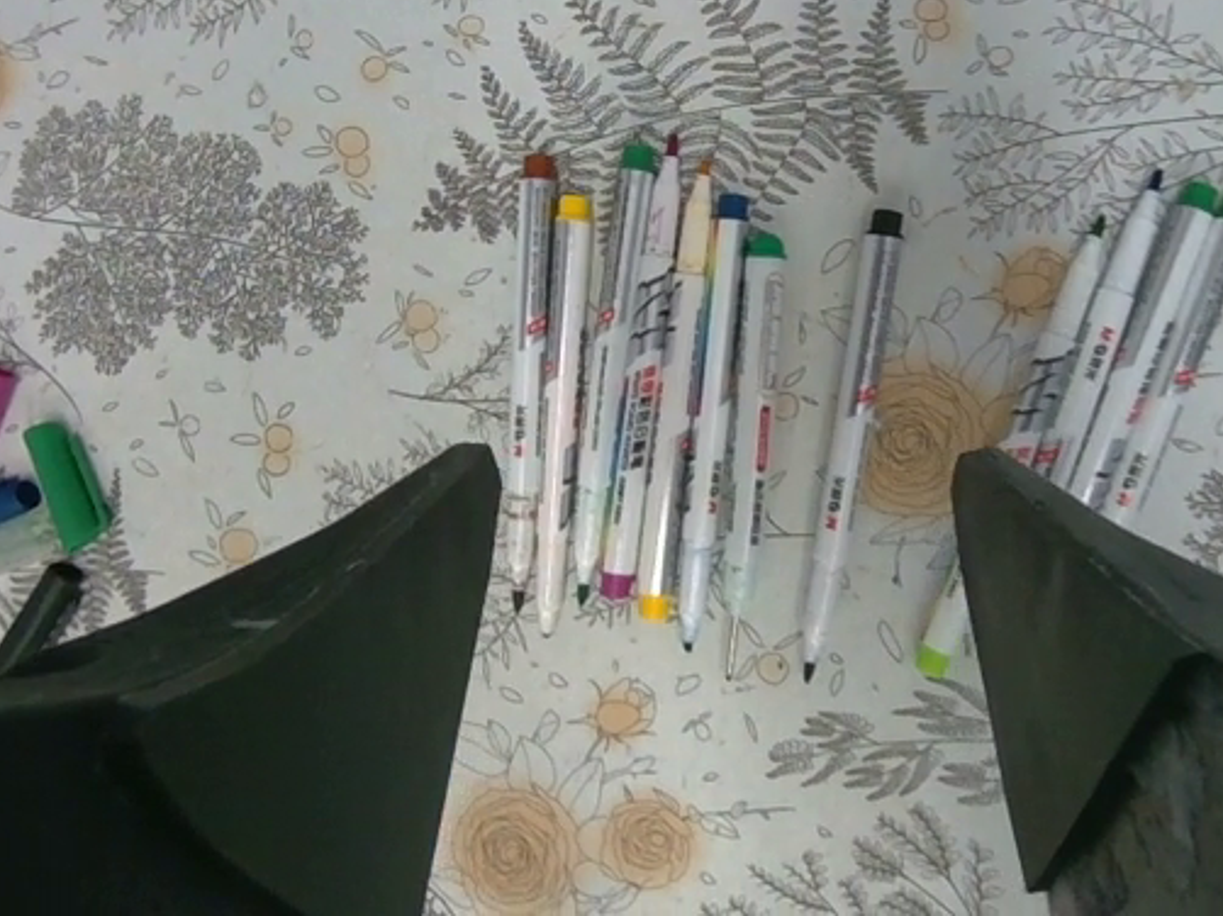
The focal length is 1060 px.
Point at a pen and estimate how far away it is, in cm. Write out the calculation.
Pixel: (883, 235)
Endpoints: (813, 676), (886, 209)
Span in the image = √((886 - 813)² + (676 - 209)²) = 473 px
Actual span ≈ 13.3 cm
Distance from the camera = focal length · actual span / span in the image = 1060 · 13.3 / 473 = 29.8 cm
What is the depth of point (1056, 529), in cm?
10.8
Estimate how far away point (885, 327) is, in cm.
29.5
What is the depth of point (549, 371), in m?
0.308
